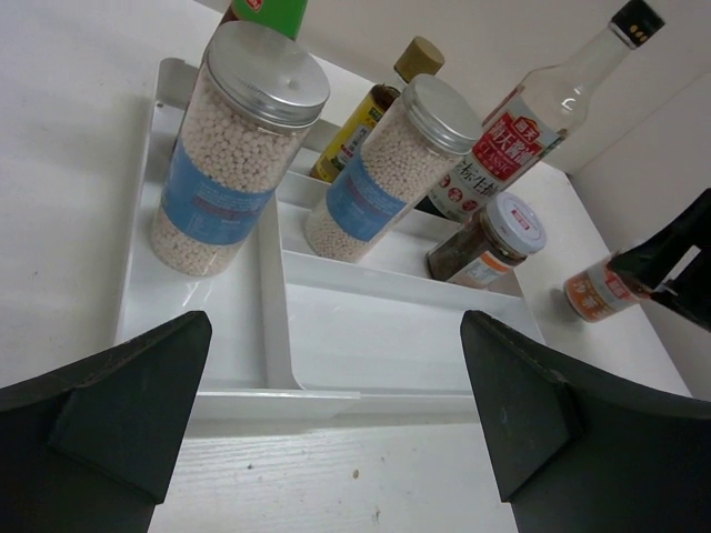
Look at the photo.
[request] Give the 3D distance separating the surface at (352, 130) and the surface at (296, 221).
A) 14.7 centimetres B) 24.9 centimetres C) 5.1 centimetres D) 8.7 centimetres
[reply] D
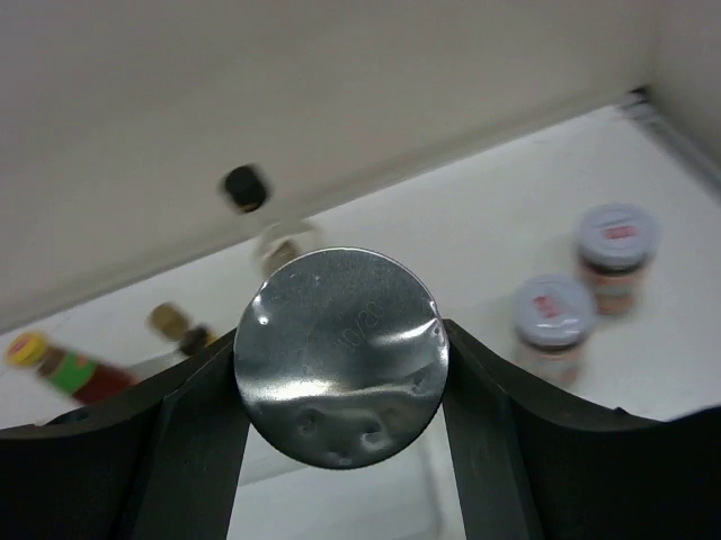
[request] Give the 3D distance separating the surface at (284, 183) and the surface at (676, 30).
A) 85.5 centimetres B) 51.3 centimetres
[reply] B
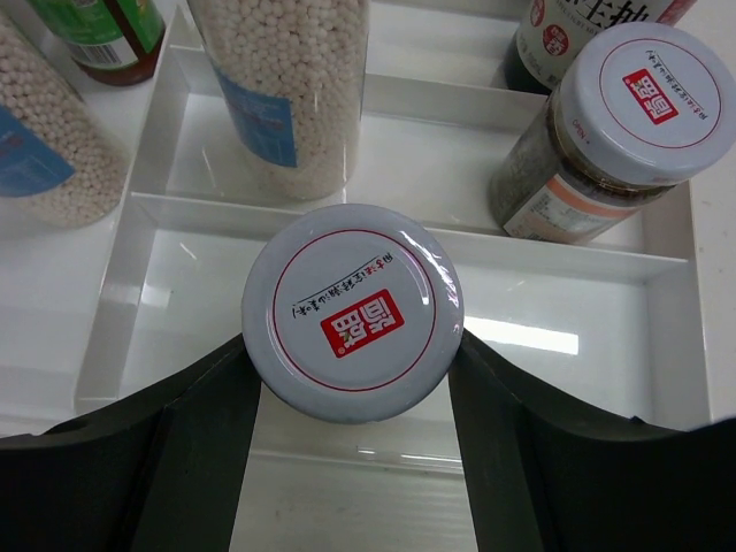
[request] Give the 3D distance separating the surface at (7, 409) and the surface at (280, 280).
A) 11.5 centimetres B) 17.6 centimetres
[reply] B
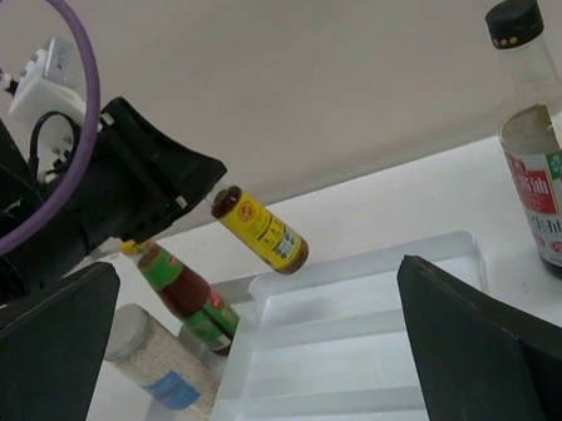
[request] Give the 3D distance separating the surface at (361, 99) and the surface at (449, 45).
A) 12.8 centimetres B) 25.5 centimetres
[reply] A
